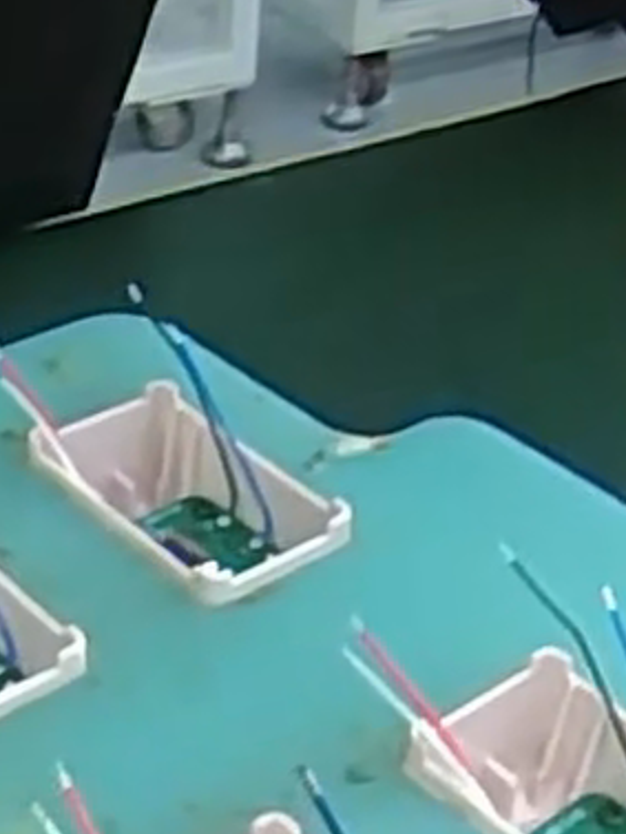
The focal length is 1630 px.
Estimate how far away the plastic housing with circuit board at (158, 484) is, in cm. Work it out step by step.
Edges: (30, 415), (276, 585)
Actual size ≈ 3.1 cm
Size in pixels = √((276 − 30)² + (585 − 415)²) = 299 px
Distance = focal length × actual size ÷ size in pixels = 1630 × 3.1 ÷ 299 = 16.9 cm
